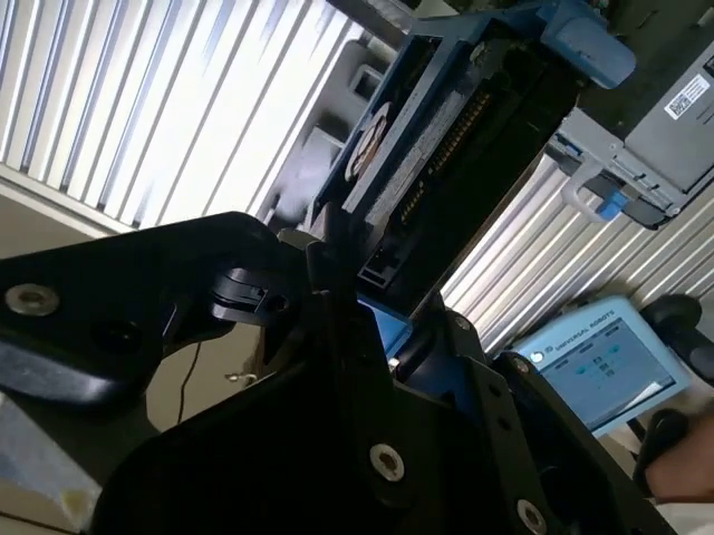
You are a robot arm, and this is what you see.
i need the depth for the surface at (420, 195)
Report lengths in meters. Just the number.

0.119

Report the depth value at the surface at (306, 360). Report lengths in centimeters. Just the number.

8.7

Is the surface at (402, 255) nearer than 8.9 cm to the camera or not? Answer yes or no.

no

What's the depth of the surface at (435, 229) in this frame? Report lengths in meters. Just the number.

0.121

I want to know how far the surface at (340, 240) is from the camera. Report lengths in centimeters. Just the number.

14.2

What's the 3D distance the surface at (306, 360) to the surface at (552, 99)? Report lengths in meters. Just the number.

0.085

